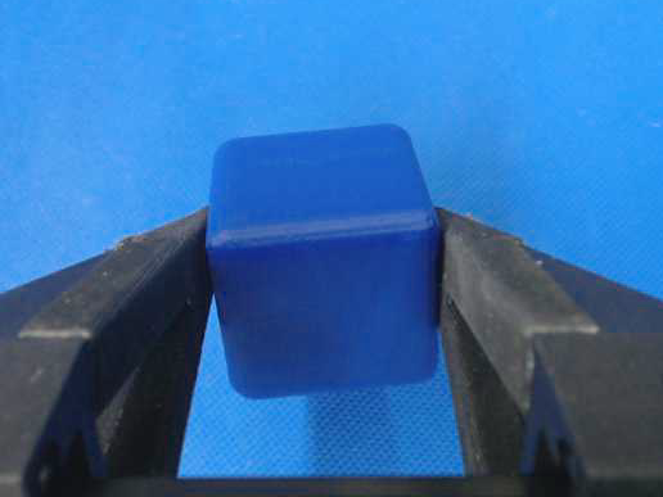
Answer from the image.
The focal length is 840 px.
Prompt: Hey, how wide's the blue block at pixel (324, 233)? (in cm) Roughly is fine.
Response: approx. 4 cm

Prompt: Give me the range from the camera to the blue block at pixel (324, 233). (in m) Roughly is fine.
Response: approx. 0.13 m

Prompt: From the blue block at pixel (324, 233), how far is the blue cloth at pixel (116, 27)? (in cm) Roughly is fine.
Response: approx. 12 cm

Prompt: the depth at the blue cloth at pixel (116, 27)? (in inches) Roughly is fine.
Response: approx. 9 in

